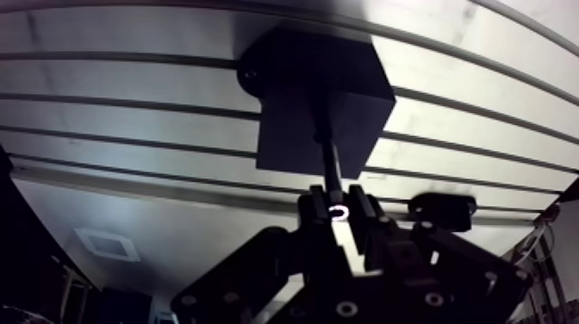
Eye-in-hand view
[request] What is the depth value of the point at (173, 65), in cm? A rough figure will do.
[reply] 24 cm
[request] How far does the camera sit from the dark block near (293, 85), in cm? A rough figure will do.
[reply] 18 cm
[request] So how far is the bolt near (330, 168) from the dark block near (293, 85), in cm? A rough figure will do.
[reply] 5 cm
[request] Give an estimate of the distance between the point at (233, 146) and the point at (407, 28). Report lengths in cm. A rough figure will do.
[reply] 19 cm
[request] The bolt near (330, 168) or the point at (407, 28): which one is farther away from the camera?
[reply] the point at (407, 28)
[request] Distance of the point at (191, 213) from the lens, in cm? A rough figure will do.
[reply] 38 cm
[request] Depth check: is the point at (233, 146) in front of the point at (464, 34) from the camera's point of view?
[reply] no
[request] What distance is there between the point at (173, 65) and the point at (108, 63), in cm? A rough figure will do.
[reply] 6 cm
